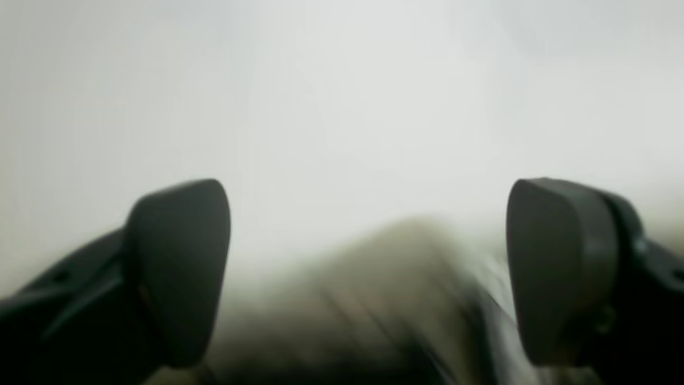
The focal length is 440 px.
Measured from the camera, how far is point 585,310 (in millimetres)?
67

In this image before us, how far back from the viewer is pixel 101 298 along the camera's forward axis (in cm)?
6.7

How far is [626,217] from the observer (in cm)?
6.6

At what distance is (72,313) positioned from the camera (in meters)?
0.063

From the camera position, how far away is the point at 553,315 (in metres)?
0.072

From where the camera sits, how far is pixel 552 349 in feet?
0.237
